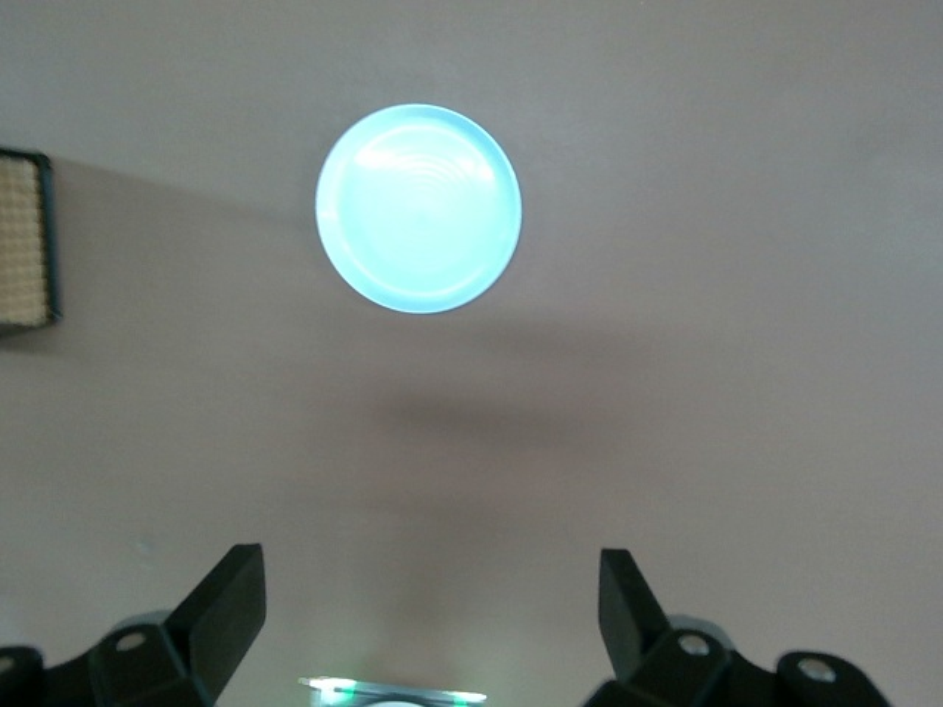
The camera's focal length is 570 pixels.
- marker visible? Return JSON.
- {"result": false}
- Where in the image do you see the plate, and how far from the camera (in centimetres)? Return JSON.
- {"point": [419, 206], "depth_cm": 52.9}
